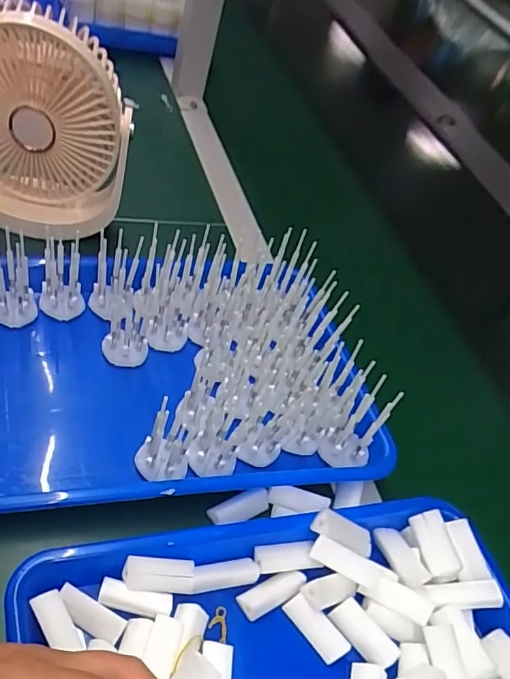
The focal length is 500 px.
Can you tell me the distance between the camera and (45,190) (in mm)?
515

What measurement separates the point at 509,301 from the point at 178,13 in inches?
37.52

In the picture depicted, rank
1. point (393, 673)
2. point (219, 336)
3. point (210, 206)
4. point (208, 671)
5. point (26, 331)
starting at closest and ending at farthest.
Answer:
point (208, 671) → point (393, 673) → point (26, 331) → point (219, 336) → point (210, 206)

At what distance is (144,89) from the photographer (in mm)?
801

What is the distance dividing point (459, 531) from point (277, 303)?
242mm

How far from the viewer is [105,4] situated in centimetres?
80.1

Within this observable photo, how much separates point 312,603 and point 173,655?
10.0 cm

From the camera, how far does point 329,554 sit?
328 millimetres

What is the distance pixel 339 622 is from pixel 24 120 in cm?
46.0

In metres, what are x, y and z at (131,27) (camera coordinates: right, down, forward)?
(-0.189, -0.417, 0.831)

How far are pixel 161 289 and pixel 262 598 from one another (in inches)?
10.52

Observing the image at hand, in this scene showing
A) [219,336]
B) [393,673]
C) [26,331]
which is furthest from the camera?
[219,336]

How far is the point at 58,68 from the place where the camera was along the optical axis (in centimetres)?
46.3

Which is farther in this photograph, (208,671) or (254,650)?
(254,650)

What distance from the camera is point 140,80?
817 millimetres

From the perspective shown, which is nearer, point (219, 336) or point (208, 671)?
point (208, 671)

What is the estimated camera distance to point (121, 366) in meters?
0.423

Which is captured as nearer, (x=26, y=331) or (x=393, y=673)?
(x=393, y=673)

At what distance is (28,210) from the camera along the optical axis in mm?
510

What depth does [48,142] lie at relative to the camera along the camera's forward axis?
46.3 centimetres

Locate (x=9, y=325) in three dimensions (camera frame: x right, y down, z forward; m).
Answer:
(-0.209, -0.012, 0.414)

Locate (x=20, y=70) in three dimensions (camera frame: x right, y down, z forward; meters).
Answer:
(-0.196, -0.209, 0.448)

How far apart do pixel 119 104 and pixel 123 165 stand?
46mm
